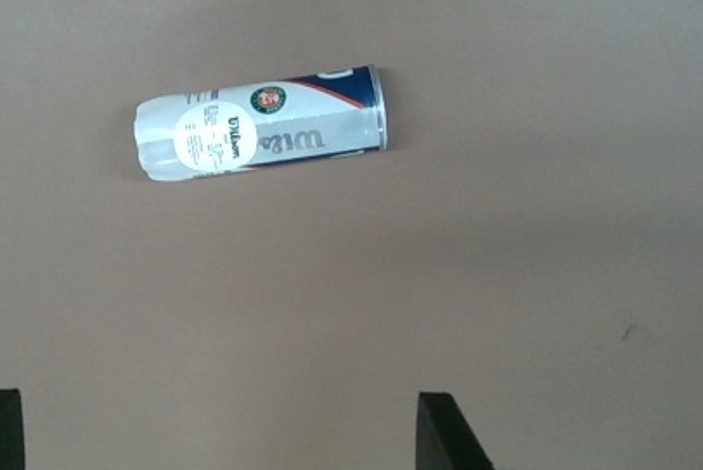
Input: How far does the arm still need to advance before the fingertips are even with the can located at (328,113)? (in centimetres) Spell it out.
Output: forty centimetres
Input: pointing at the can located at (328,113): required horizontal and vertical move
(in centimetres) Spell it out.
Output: right by six centimetres, up by eight centimetres
